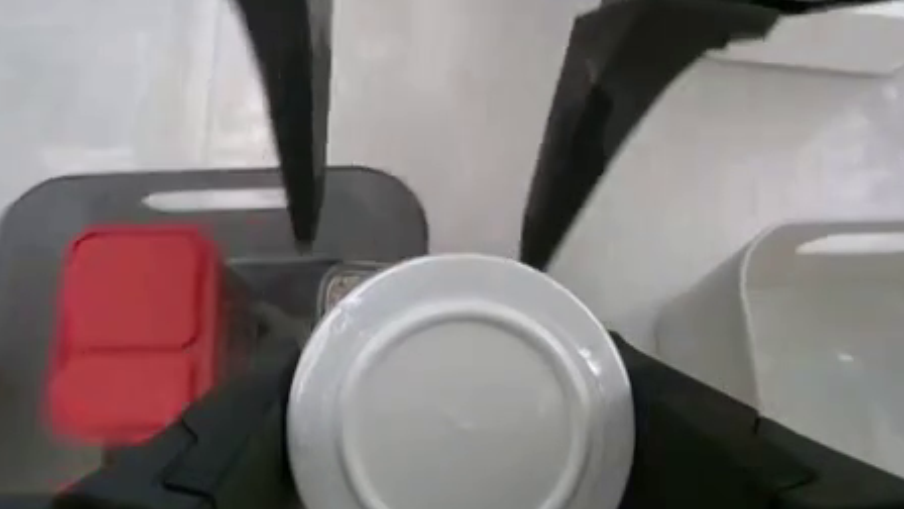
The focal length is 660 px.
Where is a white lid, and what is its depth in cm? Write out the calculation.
Position in the image: (463, 423)
Opposite edges: (289, 431), (632, 431)
Span in the image = 632 - 289 = 343 px
True span: about 4.3 cm
Distance from the camera = focal length * true span / span in the image = 660 * 4.3 / 343 = 8.3 cm
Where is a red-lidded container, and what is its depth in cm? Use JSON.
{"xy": [154, 326], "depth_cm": 17.1}
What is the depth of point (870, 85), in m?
0.302
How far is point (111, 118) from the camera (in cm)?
27.8
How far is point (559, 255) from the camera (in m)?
0.274
